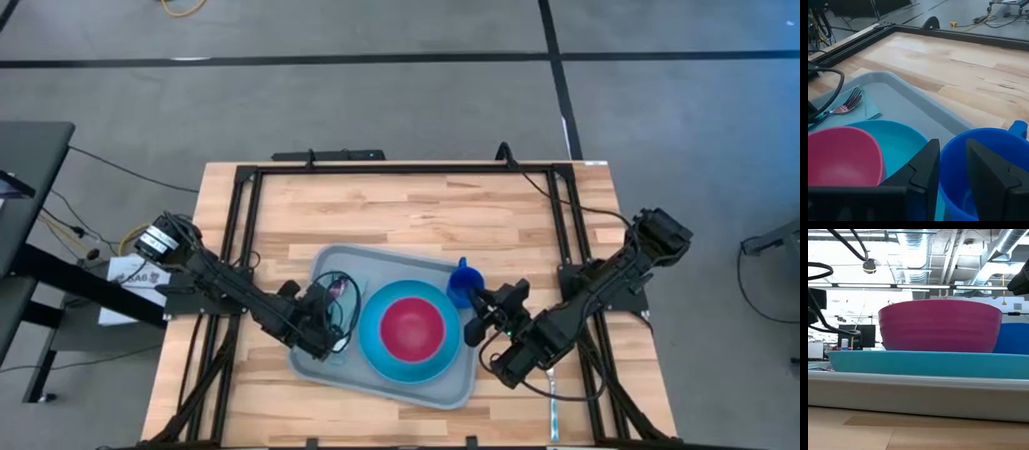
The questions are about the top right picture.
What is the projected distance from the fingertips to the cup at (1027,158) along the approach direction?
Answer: Around 5.2 cm.
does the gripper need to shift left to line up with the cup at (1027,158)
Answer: No.
